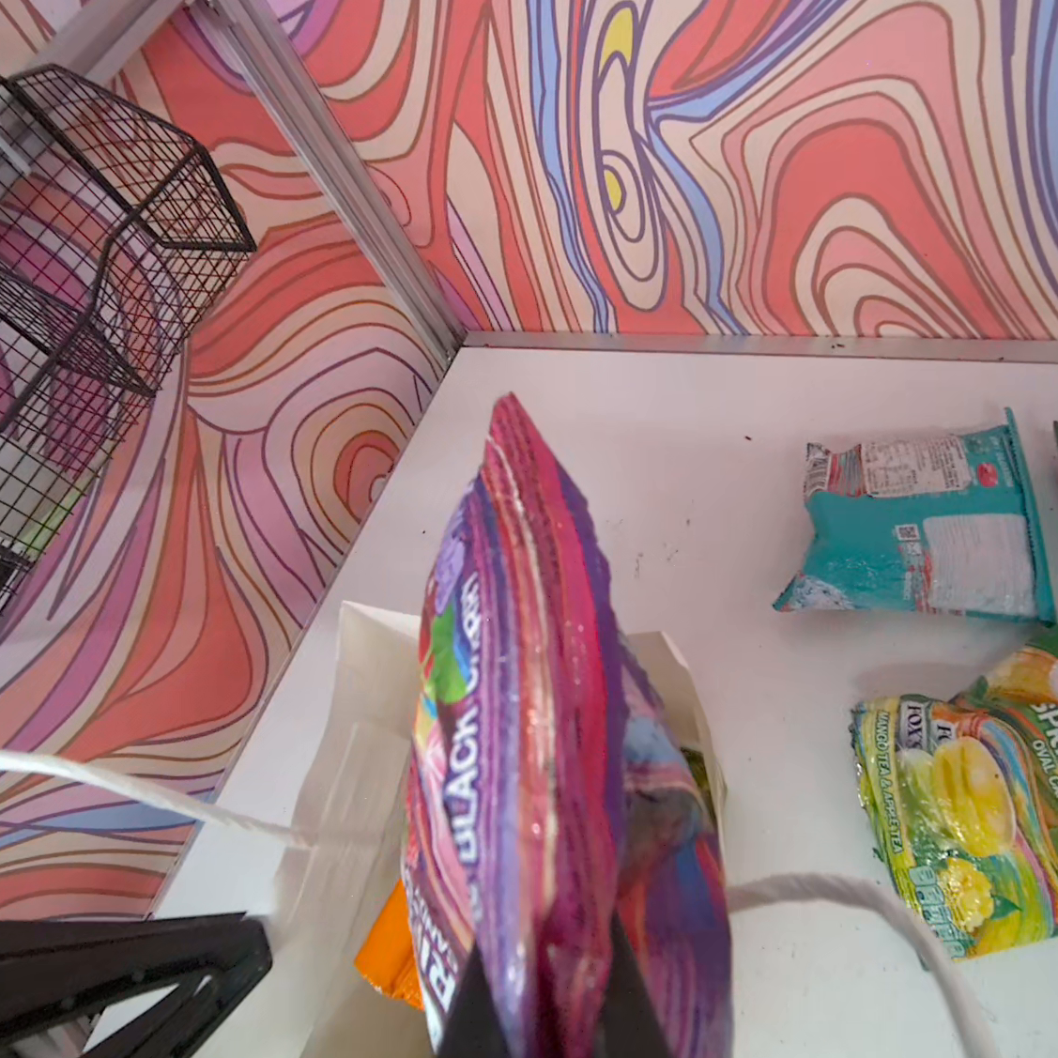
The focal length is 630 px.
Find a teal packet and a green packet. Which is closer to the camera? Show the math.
Teal packet: pixel (923, 510), depth ≈ 40.1 cm
Green packet: pixel (1048, 823), depth ≈ 30.1 cm
Depths: 30.1 < 40.1
Closer to the camera: green packet
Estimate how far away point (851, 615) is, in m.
0.420
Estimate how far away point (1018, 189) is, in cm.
41.0
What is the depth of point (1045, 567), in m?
0.369
